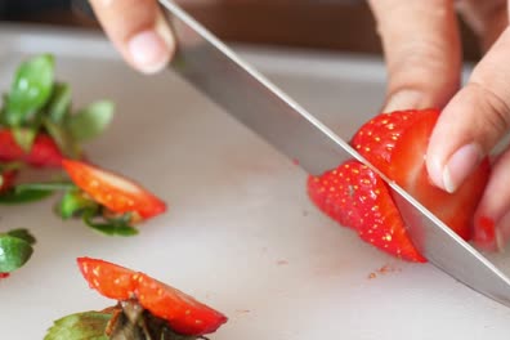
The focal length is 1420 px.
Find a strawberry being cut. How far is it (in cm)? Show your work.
Position in the image: (406, 171)
Endpoints: (308, 184), (486, 182)
Apparent size = sqrt((486 - 308)^2 + (184 - 182)^2) = 178 px
Real size ≈ 4.7 cm
Distance = focal length * real size / apparent size = 1420 * 4.7 / 178 = 37.5 cm
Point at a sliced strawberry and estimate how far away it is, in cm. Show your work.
Position in the image: (151, 296)
Endpoints: (77, 263), (219, 326)
Apparent size = sqrt((219 - 77)^2 + (326 - 263)^2) = 155 px
Real size ≈ 3.7 cm
Distance = focal length * real size / apparent size = 1420 * 3.7 / 155 = 33.9 cm
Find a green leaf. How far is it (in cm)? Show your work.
Position in the image: (30, 89)
Endpoints: (12, 126), (48, 54)
Apparent size = sqrt((48 - 12)^2 + (126 - 54)^2) = 80 px
Real size ≈ 2.5 cm
Distance = focal length * real size / apparent size = 1420 * 2.5 / 80 = 44.4 cm
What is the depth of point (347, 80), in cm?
51.5
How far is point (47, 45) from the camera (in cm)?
53.2
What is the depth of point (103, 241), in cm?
40.5
